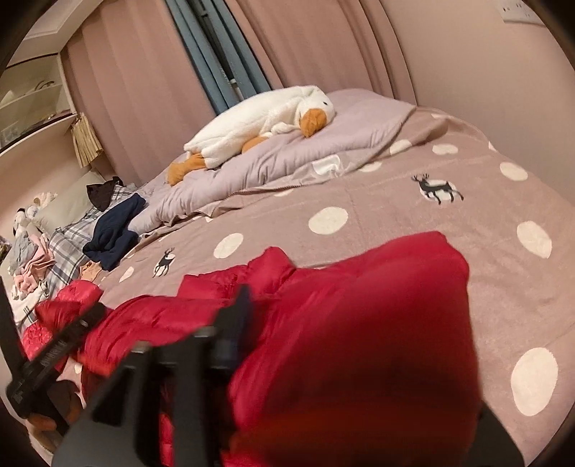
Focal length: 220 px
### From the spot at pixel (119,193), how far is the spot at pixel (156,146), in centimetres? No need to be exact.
approximately 43 centimetres

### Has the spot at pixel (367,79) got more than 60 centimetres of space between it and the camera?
yep

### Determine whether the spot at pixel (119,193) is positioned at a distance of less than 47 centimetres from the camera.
nope

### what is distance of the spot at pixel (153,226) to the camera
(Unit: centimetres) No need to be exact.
approximately 69 centimetres

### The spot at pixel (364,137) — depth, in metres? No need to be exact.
approximately 0.49 metres

